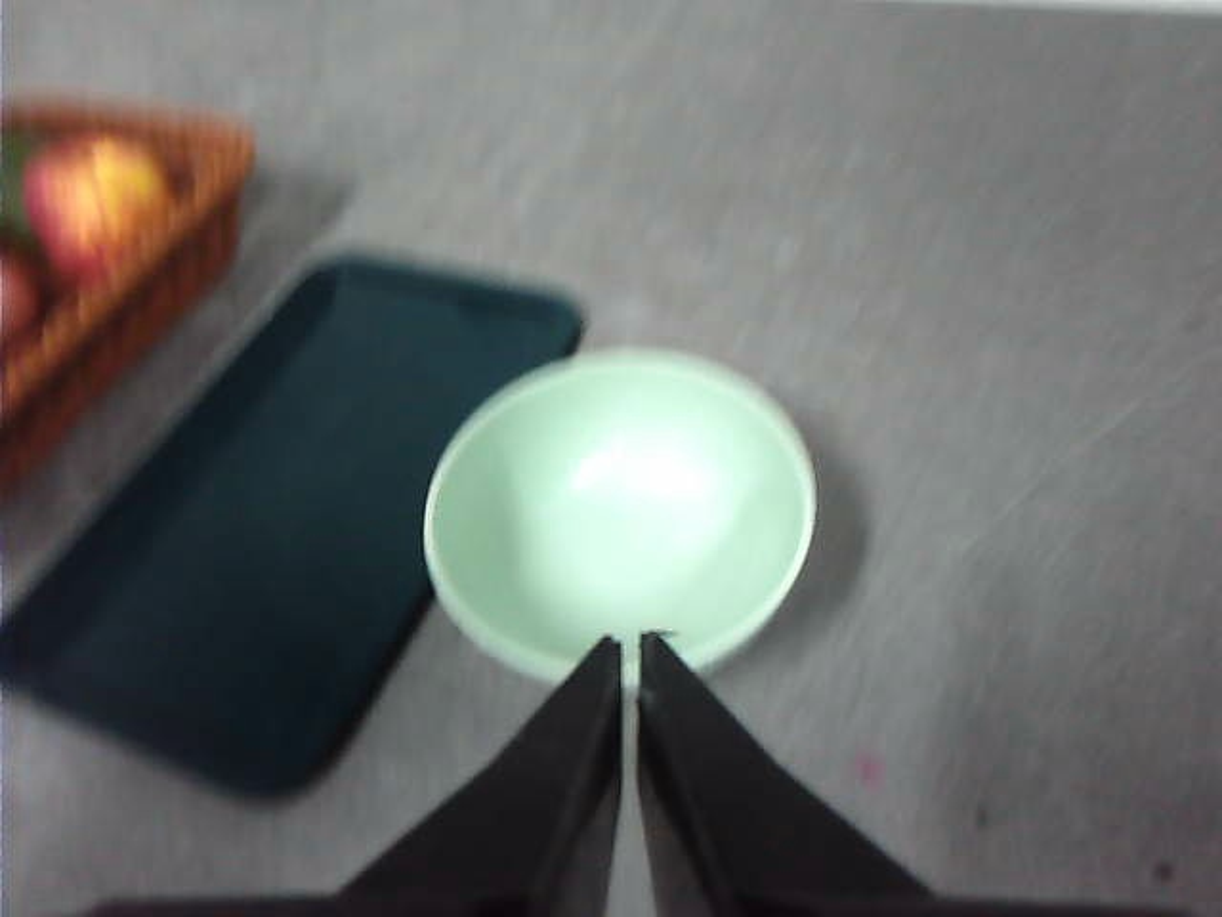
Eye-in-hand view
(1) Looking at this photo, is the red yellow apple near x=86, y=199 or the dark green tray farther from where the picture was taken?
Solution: red yellow apple
